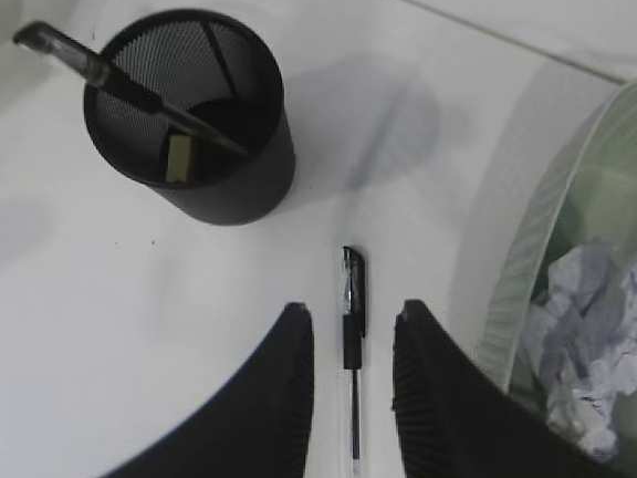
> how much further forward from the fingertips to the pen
6.6 inches.
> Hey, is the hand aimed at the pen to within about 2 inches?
No.
